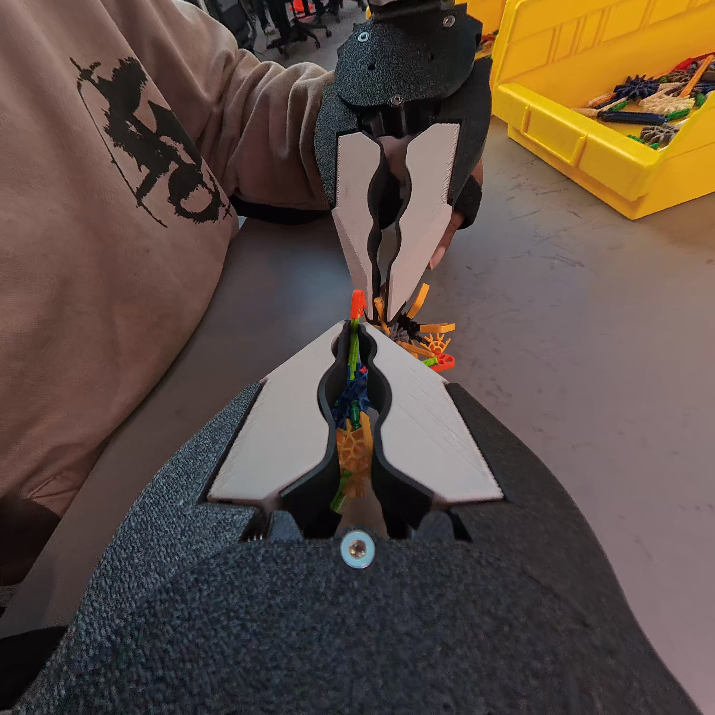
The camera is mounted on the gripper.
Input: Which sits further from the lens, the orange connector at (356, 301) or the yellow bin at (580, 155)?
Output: yellow bin
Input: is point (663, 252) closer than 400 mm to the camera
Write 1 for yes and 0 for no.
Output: 1
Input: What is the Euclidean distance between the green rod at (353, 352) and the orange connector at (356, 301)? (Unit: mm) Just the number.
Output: 31
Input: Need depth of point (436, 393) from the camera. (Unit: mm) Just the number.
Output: 93
